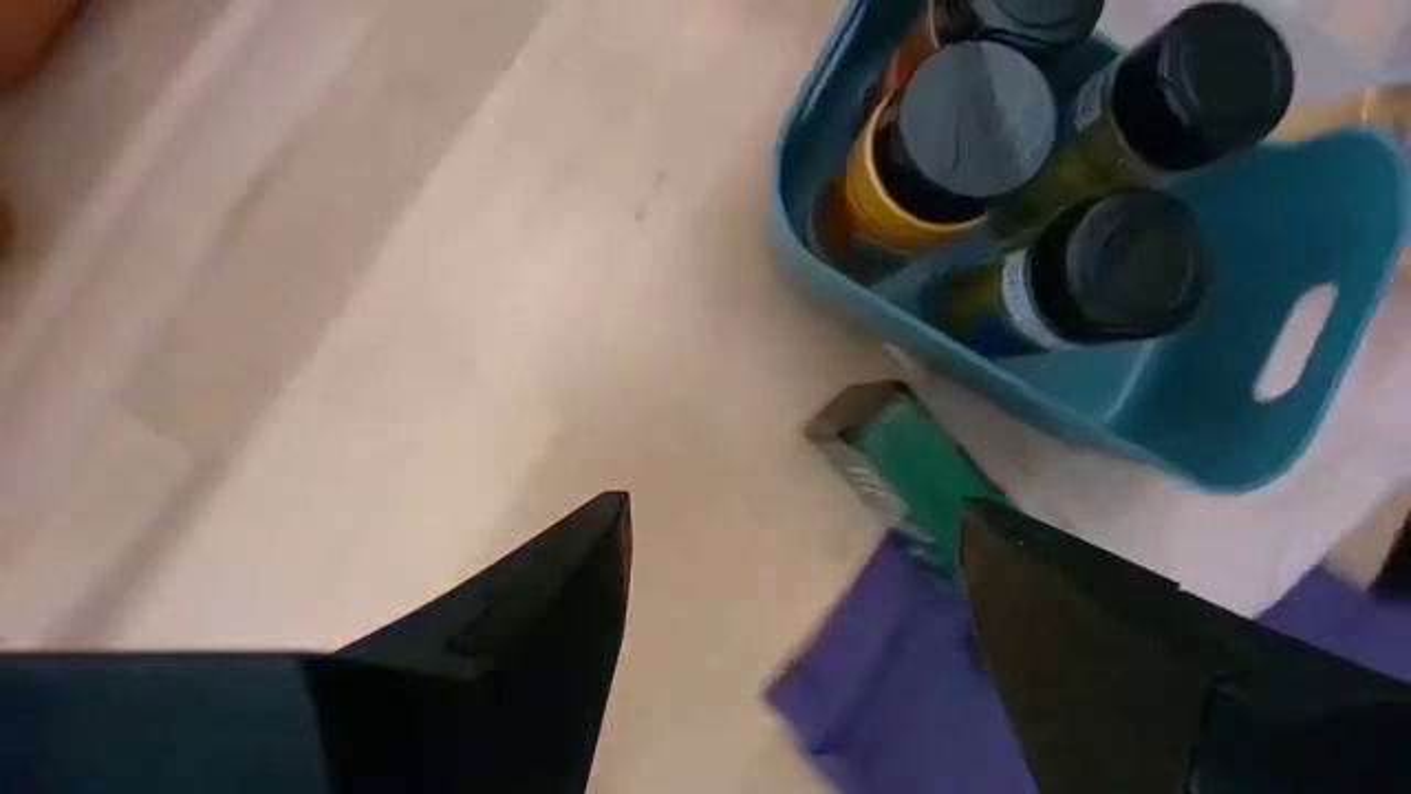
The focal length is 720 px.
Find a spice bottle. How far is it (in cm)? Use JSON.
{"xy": [1105, 283], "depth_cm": 19.9}
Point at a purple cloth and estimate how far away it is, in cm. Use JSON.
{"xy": [885, 695], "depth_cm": 30.0}
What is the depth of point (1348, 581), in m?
0.322
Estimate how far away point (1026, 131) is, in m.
0.190
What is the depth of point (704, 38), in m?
0.293
